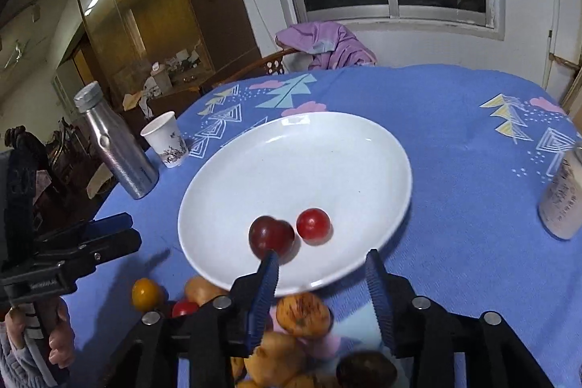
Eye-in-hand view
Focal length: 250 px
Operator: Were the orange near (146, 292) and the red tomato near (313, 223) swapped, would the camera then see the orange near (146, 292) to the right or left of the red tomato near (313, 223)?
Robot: right
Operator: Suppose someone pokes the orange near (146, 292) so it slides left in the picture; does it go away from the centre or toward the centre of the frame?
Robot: away from the centre
